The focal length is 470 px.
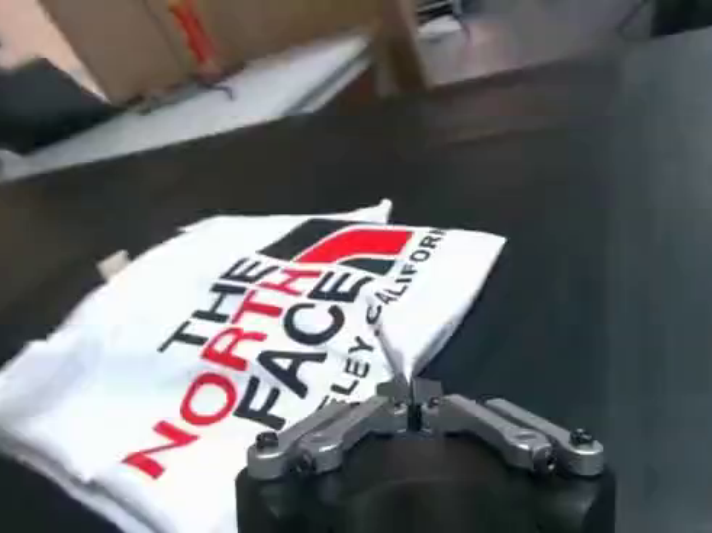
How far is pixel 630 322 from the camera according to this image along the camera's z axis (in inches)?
7.80

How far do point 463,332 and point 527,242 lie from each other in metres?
0.077

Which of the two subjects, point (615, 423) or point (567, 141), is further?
point (567, 141)

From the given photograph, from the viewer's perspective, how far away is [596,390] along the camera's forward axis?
0.586 ft

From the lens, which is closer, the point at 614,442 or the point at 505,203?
the point at 614,442

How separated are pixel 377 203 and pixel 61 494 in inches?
11.17

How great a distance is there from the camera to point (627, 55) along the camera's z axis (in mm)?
440

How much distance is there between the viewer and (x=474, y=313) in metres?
0.245

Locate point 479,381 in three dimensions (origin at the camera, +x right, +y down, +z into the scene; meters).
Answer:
(0.055, 0.052, 0.209)

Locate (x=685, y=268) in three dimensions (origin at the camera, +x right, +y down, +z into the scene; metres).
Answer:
(0.152, 0.001, 0.208)

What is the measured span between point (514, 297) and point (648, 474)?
0.110 meters

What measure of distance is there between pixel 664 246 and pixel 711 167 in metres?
0.078

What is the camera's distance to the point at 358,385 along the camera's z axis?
0.219m

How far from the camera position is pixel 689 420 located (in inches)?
6.02

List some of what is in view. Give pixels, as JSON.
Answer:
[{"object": "T-shirt", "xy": [209, 362]}]

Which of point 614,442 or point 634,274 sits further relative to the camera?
point 634,274

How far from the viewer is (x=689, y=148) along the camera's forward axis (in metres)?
0.282

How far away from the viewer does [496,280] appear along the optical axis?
25.9 cm
